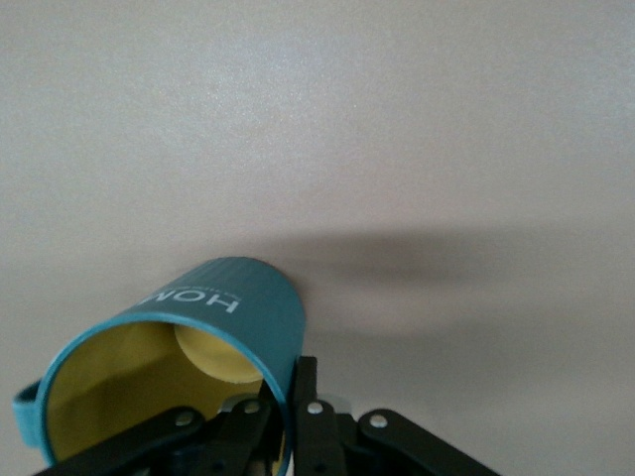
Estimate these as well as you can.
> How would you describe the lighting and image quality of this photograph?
Dim, with soft shadows and slight grain.
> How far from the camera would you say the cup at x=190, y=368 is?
around 204 mm
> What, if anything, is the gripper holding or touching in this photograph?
The gripper's jaws are at the rim of a blue mug with a yellow interior.
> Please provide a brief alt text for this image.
Blue mug with yellow interior beside black gripper jaws.
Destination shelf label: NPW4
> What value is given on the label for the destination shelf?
The destination shelf label is NPW4.
